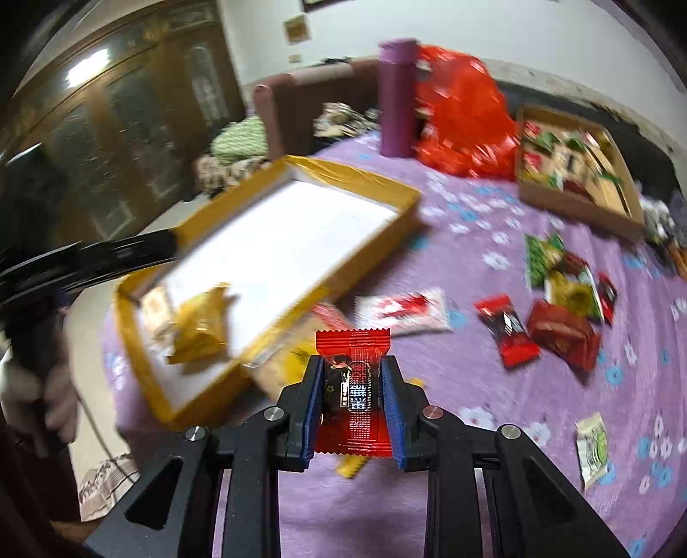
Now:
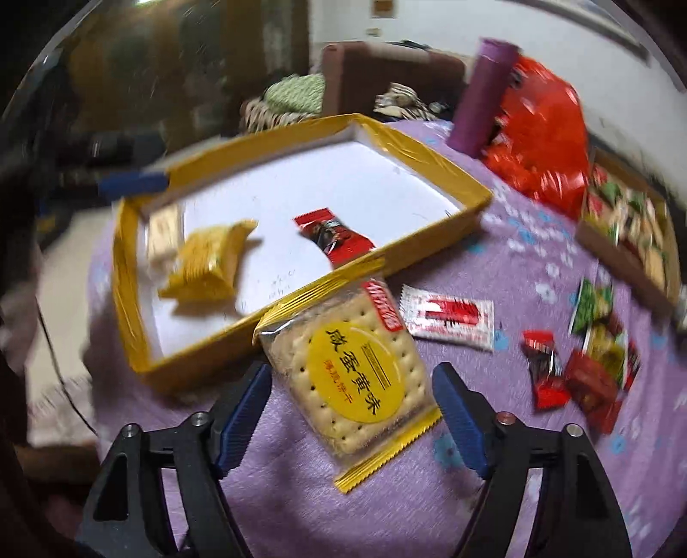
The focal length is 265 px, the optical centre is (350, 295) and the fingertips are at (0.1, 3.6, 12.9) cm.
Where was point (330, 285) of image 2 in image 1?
[290, 318]
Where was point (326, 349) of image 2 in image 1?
[295, 367]
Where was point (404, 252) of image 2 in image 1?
[347, 272]
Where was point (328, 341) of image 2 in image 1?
[298, 361]
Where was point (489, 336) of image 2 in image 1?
[444, 318]
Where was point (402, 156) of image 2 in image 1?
[338, 183]
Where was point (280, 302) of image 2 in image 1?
[258, 341]
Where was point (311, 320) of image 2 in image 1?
[283, 349]
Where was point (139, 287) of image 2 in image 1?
[149, 359]
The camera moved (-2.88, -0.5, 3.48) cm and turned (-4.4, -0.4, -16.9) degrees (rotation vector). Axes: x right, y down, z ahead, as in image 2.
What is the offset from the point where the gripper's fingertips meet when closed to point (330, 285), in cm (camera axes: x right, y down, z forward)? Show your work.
Same point in image 1: (290, 318)
Lens distortion: small
With the camera's turn undone = (290, 318) rotated by (4.4, 0.4, 16.9) degrees = (291, 280)
Shift in x = 291 - 330 = -39 px
Pixels from centre = 291 - 350 = -59 px
Depth = (focal length * move right - pixels from centre * move ahead) / shift = (265 * (-2.88) - (-59) * 3.48) / (-39) = (-763.2 - (-205.32)) / (-39) = -557.88 / (-39) = 14.3 cm
Right of the camera = (x - centre x) * depth / focal length = (330 - 350) * 14.3 / 265 = -1.1 cm
Down from the camera = (y - centre y) * depth / focal length = (285 - 295) * 14.3 / 265 = -0.5 cm
Offset = (right, down, depth) - fingertips = (-1.1, -0.5, 14.3) - (0.1, 3.6, 12.9) = (-1.2, -4.1, 1.4) cm
Between the fingers? no
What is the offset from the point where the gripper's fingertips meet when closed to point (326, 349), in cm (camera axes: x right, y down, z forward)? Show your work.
Same point in image 1: (295, 367)
Lens distortion: too large to triangulate
Depth by eye: about 12.0 cm
Right of the camera = (x - centre x) * depth / focal length = (326 - 350) * 12.0 / 265 = -1.1 cm
Down from the camera = (y - centre y) * depth / focal length = (349 - 295) * 12.0 / 265 = 2.4 cm
Offset = (right, down, depth) - fingertips = (-1.1, 2.4, 12.0) - (0.1, 3.6, 12.9) = (-1.2, -1.2, -0.9) cm
Between the fingers? maybe
